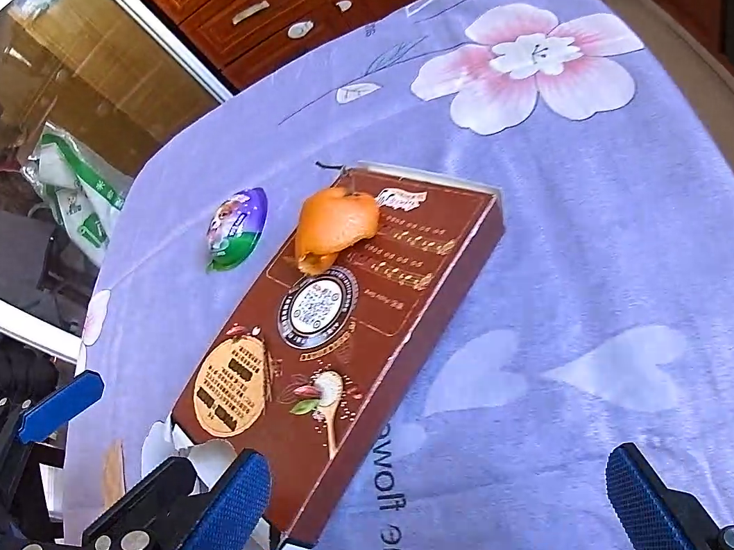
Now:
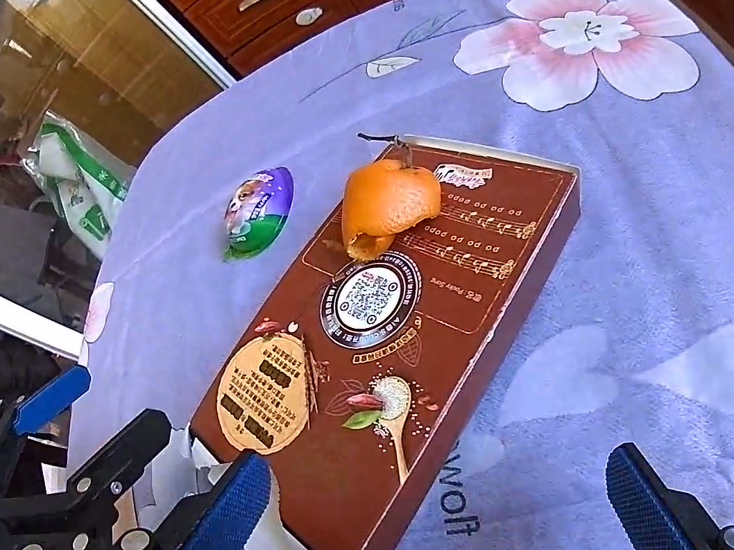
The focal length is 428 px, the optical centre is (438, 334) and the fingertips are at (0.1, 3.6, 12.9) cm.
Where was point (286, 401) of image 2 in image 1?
[248, 392]
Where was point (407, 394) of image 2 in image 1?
[339, 385]
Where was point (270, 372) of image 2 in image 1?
[237, 369]
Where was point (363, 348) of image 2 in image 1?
[309, 348]
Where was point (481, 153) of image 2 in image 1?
[419, 178]
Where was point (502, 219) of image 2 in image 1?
[428, 237]
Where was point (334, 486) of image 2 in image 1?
[281, 462]
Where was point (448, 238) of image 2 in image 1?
[382, 255]
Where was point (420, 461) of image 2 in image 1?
[347, 441]
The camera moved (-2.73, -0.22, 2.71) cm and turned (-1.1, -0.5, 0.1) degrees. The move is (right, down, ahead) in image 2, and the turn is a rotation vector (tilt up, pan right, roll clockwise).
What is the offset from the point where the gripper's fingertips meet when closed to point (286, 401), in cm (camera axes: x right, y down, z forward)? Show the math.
Match in image 1: (248, 392)
Lens distortion: too large to triangulate
Estimated depth ≈ 15.3 cm
Right of the camera ≈ -5.7 cm
Down from the camera ≈ 2.5 cm
Offset = (right, down, depth) − fingertips = (-5.7, 2.5, 15.3) − (0.1, 3.6, 12.9) = (-5.8, -1.1, 2.4) cm
Is that point where the fingertips would close? no
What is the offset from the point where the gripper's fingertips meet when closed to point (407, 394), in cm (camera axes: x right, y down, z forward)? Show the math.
Match in image 1: (339, 385)
Lens distortion: small
Corrected for the turn = (339, 385) rotated by (1.1, 0.5, -0.1) degrees = (343, 377)
Shift in x = 343 − 407 = -64 px
Pixels from centre = 343 − 438 = -95 px
Depth = (focal length × move right − pixels from centre × move ahead) / shift = (428 × (-2.73) − (-95) × 2.71) / (-64) = (-1168.44 − (-257.45)) / (-64) = -910.99 / (-64) = 14.2 cm
Right of the camera = (x − centre x) × depth / focal length = (407 − 438) × 14.2 / 428 = -1.0 cm
Down from the camera = (y − centre y) × depth / focal length = (394 − 334) × 14.2 / 428 = 2.0 cm
Offset = (right, down, depth) − fingertips = (-1.0, 2.0, 14.2) − (0.1, 3.6, 12.9) = (-1.1, -1.6, 1.3) cm
Is that point where the fingertips would close? no
